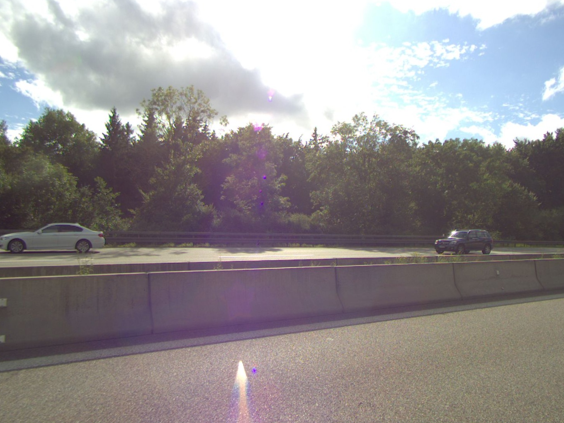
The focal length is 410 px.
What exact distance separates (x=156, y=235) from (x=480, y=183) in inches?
1806

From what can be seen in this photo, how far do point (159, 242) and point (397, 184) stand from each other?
3360 cm

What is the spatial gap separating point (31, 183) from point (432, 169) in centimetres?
4378

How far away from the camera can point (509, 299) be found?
363 inches

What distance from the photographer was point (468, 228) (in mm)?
53944

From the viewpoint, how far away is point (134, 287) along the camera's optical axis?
5.66m

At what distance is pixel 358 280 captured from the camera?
26.3 feet

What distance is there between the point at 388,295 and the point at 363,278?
2.20ft

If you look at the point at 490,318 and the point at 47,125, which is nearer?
the point at 490,318

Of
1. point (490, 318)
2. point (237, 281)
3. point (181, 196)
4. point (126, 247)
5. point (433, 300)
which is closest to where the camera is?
point (237, 281)

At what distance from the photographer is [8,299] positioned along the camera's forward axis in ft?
15.7

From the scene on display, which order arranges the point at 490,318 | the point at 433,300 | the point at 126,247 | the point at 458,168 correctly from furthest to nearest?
the point at 458,168
the point at 126,247
the point at 433,300
the point at 490,318

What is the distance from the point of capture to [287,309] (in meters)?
6.83

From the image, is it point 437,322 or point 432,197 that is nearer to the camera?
point 437,322

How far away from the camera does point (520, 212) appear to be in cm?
5822

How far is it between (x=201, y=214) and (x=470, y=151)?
37.0 m

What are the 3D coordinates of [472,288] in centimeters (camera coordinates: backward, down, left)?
(-983, 174, -448)

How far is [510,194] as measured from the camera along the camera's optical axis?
197 feet

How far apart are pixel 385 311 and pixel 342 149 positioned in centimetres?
4347

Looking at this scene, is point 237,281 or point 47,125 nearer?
point 237,281

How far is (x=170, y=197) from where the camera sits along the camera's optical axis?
3711cm

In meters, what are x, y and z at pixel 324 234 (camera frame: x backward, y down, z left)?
(-40.96, 2.19, -4.17)

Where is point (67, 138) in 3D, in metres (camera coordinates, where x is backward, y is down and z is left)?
(-54.28, -9.55, 29.21)
